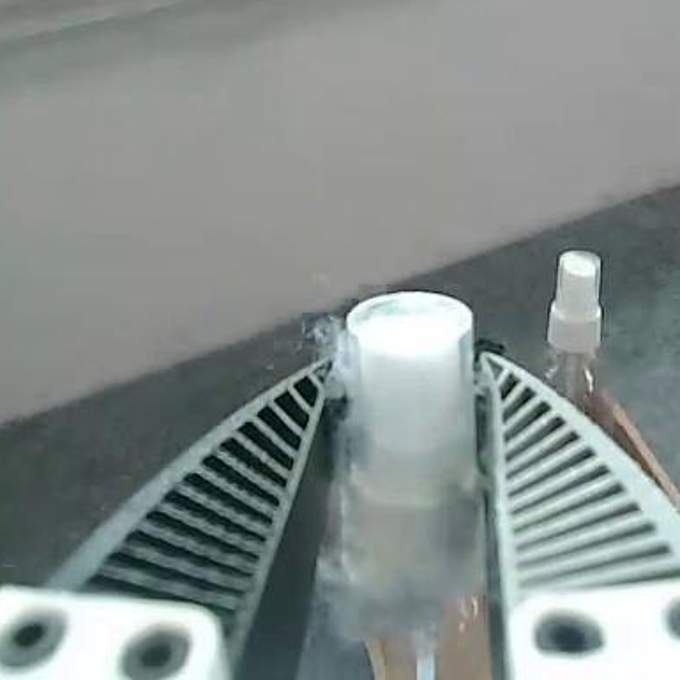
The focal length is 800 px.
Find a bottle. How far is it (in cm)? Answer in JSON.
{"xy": [576, 313], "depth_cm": 34.3}
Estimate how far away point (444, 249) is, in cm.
58.4
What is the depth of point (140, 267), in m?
0.483
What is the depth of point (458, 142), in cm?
54.3
